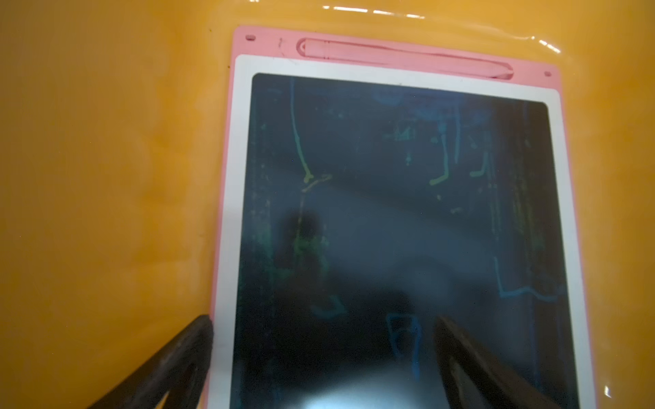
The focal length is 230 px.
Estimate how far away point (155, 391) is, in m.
0.07
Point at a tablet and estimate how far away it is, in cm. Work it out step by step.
Pixel: (396, 215)
Edge pixels: (219, 217), (574, 217)
Apparent size = 574 − 219 = 355 px
Physical size ≈ 18.6 cm
Distance from the camera = focal length × physical size / apparent size = 230 × 18.6 / 355 = 12.1 cm
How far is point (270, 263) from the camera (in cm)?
10.5
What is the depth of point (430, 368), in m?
0.11
